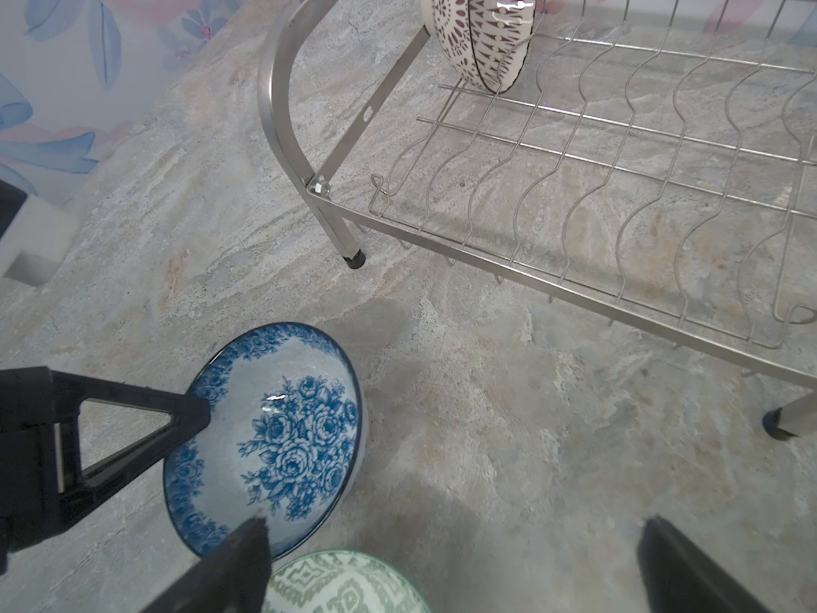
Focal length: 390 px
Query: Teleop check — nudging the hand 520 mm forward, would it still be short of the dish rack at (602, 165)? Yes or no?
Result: No.
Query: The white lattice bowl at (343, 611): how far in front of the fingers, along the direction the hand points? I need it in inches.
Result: 2.5 in.
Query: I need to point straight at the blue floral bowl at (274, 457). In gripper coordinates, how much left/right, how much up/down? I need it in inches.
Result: Left 4.4 in, then down 3.4 in.
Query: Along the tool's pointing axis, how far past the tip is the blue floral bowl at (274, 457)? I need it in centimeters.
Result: 11.1 cm.
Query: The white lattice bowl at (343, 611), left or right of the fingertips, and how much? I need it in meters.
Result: Left 0.066 m.
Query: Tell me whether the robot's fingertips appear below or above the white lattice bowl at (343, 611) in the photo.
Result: Above.
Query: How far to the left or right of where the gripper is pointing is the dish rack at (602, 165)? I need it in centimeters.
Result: Right 11.6 cm.
